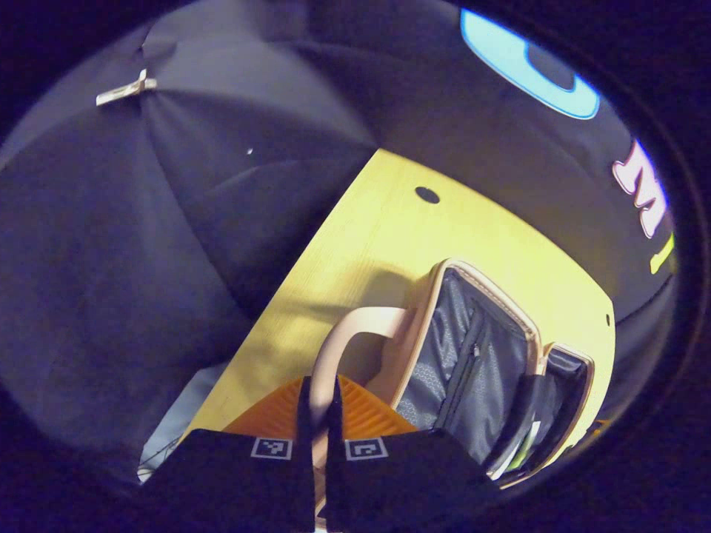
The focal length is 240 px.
- Is the point at (466, 414) nearer the camera than the point at (242, 275) is? Answer yes or no.
- Yes.
- Find the distance between the point at (317, 391) and the point at (466, 414).
- Approximately 21.3 centimetres.
- Please report the distance between the lens and the point at (329, 282).
- Approximately 30.6 centimetres.
- i need the depth for the point at (186, 249)
- Approximately 29.5 centimetres.
- The point at (317, 391): less than 8.4 centimetres from camera? Answer yes or no.
- No.
- I need to know if the point at (272, 352) is closer than 50 centimetres to the camera. Answer yes or no.
- Yes.
- How far away does the point at (461, 131) sit from the point where this was shot?
- Approximately 36.0 centimetres.
